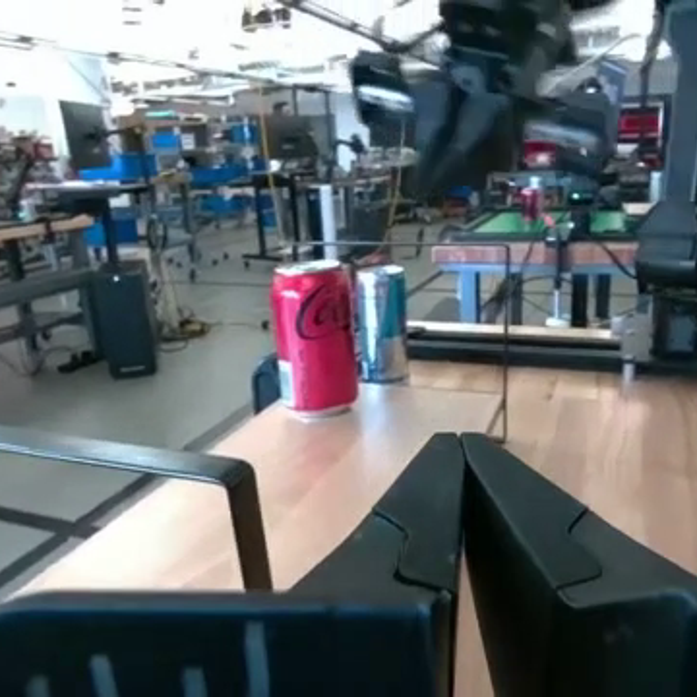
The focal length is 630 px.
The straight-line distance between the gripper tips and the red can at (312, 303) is 0.403 meters.
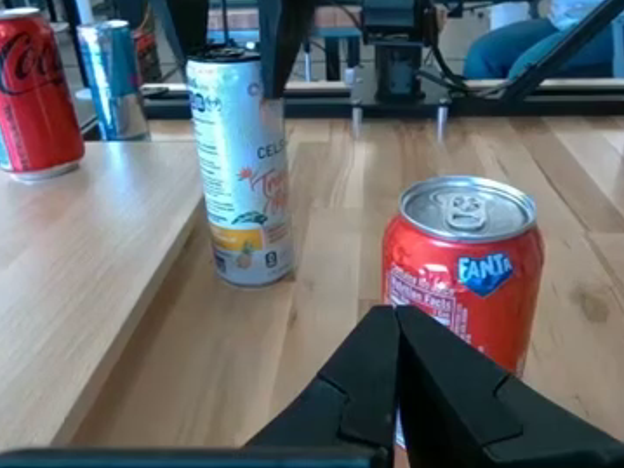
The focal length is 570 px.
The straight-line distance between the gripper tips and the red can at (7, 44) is 0.424 meters.
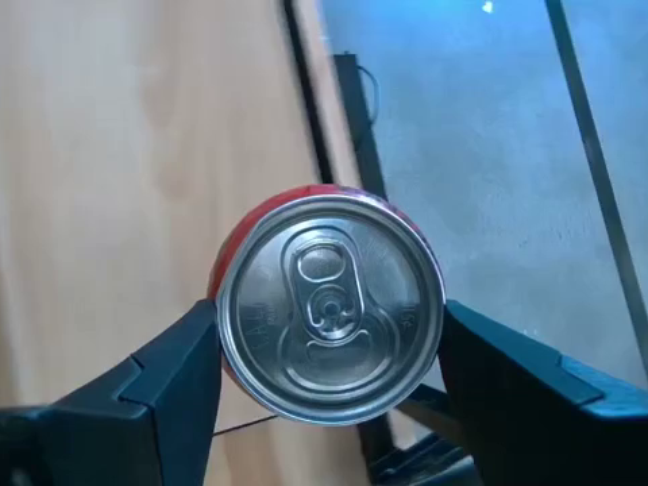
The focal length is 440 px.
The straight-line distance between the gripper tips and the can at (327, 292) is 0.011 meters.
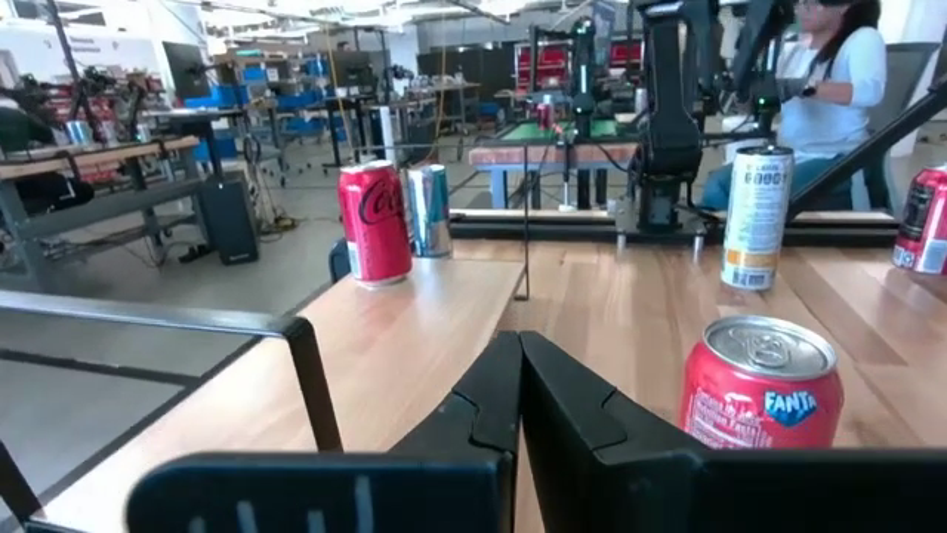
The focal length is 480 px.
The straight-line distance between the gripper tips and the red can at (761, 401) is 0.147 meters.
